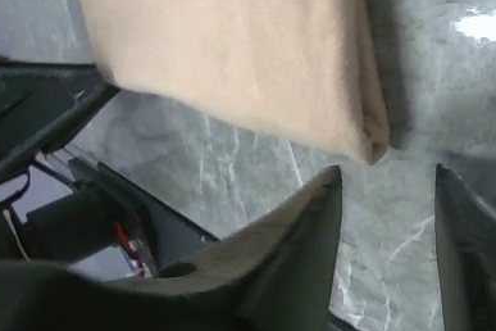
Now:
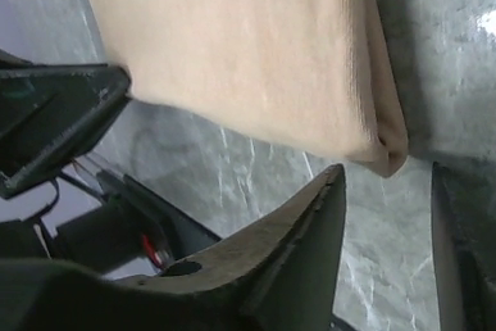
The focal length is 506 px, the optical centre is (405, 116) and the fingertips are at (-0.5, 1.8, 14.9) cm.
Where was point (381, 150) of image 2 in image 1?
[365, 141]
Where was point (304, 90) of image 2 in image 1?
[294, 83]
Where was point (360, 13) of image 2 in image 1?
[352, 15]
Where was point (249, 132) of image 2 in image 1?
[235, 122]
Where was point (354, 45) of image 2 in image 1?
[344, 44]
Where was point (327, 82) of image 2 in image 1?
[317, 77]
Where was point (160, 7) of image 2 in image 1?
out of view
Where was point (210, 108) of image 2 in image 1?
[198, 97]
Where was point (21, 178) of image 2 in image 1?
out of view
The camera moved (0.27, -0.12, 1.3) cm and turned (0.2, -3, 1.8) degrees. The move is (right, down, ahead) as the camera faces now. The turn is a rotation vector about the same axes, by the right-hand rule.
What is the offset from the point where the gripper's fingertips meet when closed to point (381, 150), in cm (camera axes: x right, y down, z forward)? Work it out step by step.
Match in image 1: (365, 141)
Lens distortion: small
Corrected for the turn = (365, 141) rotated by (-0.2, 3, -1.8) degrees = (392, 144)
Shift in x = 392 − 381 = 11 px
Pixels from centre = 392 − 405 = -13 px
Depth = (focal length × move right − pixels from centre × move ahead) ÷ shift = (506 × 0.27 − (-13) × 1.3) ÷ 11 = (136.62 − (-16.9)) ÷ 11 = 153.52 ÷ 11 = 14.0 cm
Right of the camera = (x − centre x) × depth ÷ focal length = (381 − 405) × 14.0 ÷ 506 = -0.7 cm
Down from the camera = (y − centre y) × depth ÷ focal length = (150 − 116) × 14.0 ÷ 506 = 0.9 cm
From the fingertips = (right, down, depth) − fingertips = (-0.7, 0.9, 14.0) − (-0.5, 1.8, 14.9) = (-0.2, -0.9, -0.9) cm
Between the fingers? maybe
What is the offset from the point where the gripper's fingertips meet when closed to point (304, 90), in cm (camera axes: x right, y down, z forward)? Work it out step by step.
Match in image 1: (294, 83)
Lens distortion: small
Corrected for the turn = (294, 83) rotated by (-0.2, 3, -1.8) degrees = (321, 88)
Shift in x = 321 − 304 = 17 px
Pixels from centre = 321 − 405 = -84 px
Depth = (focal length × move right − pixels from centre × move ahead) ÷ shift = (506 × 0.27 − (-84) × 1.3) ÷ 17 = (136.62 − (-109.2)) ÷ 17 = 245.82 ÷ 17 = 14.5 cm
Right of the camera = (x − centre x) × depth ÷ focal length = (304 − 405) × 14.5 ÷ 506 = -2.9 cm
Down from the camera = (y − centre y) × depth ÷ focal length = (90 − 116) × 14.5 ÷ 506 = -0.7 cm
From the fingertips = (right, down, depth) − fingertips = (-2.9, -0.7, 14.5) − (-0.5, 1.8, 14.9) = (-2.4, -2.5, -0.4) cm
Between the fingers? no
